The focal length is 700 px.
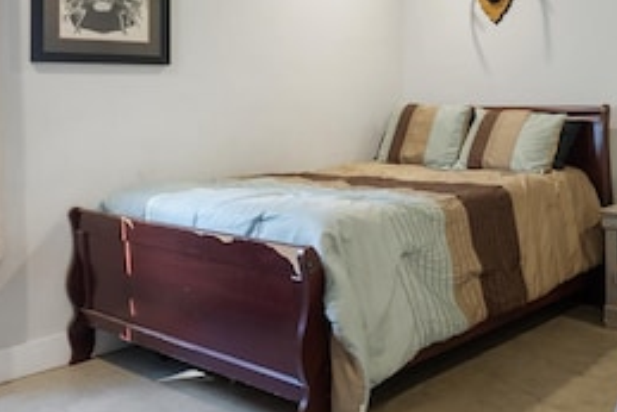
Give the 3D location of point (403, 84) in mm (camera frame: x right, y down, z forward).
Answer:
(712, -899, 5118)

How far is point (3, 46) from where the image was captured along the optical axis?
137 inches

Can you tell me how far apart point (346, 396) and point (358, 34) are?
2.92 meters

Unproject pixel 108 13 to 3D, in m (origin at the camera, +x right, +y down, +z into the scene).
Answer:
(-0.93, -0.96, 3.70)

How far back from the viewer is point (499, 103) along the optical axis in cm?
449

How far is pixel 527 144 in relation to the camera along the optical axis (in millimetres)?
3877

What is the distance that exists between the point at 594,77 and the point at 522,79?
51 cm

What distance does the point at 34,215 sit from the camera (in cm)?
362

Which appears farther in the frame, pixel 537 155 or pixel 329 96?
pixel 329 96

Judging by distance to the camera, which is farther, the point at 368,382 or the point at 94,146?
the point at 94,146

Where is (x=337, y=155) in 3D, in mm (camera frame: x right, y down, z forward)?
(218, -343, 4784)

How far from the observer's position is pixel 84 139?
3.72 meters

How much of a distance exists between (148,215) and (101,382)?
76 cm

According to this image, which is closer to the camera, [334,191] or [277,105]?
[334,191]

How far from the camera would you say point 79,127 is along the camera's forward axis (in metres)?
3.70

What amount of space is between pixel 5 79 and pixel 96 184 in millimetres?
621

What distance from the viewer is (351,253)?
253 centimetres

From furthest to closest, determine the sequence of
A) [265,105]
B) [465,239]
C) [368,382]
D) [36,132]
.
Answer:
1. [265,105]
2. [36,132]
3. [465,239]
4. [368,382]

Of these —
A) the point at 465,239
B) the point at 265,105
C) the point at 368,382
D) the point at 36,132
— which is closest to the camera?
the point at 368,382

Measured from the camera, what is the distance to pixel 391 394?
10.1 feet

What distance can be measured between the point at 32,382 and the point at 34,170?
929 mm

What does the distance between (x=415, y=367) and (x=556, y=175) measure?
1.29 meters

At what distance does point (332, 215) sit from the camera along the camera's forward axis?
2575 mm
